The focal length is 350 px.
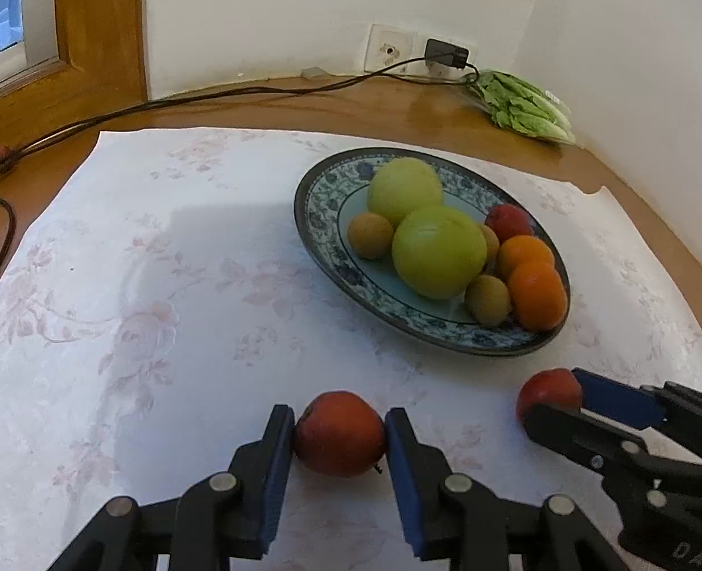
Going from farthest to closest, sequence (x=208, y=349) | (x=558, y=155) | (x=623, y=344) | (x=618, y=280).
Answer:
1. (x=558, y=155)
2. (x=618, y=280)
3. (x=623, y=344)
4. (x=208, y=349)

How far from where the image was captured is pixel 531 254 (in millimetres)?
179

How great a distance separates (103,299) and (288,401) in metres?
0.106

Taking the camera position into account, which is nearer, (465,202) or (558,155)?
(465,202)

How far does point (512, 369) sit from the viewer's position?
0.162 meters

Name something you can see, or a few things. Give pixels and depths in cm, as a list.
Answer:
- red fruit [339, 434]: 9.7 cm

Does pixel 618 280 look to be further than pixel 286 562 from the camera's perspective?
Yes

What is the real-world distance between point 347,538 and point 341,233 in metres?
0.149

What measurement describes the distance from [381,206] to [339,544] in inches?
6.13

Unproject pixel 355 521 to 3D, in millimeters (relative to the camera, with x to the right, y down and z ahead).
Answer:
(2, 83, 103)

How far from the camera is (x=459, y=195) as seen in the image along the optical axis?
250 mm

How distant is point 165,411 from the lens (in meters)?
0.115

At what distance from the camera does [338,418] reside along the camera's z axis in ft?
0.324

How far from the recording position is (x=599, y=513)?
0.113 metres

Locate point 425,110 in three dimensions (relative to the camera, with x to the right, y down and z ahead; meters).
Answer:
(0.102, -0.240, 0.425)

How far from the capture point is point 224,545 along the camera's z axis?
2.21 inches

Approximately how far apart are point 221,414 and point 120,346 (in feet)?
0.190

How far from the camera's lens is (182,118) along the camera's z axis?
1.015 ft
